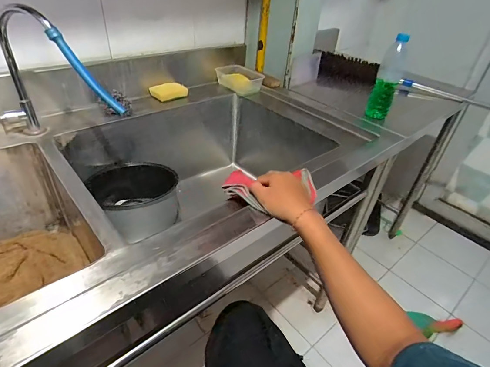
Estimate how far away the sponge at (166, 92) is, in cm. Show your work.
Opposite edges: (151, 96), (187, 87)
Physical span ≈ 11.8 cm
Apparent span = √((187 - 151)² + (96 - 87)²) = 37 px
Focal length ≈ 310 px
Depth = focal length · physical span / apparent span = 310 · 11.8 / 37 = 98.9 cm
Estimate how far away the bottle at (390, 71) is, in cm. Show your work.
Opposite edges: (405, 33), (372, 119)
Physical span ≈ 26.1 cm
Apparent span = √((405 - 372)² + (119 - 33)²) = 92 px
Depth = focal length · physical span / apparent span = 310 · 26.1 / 92 = 87.9 cm
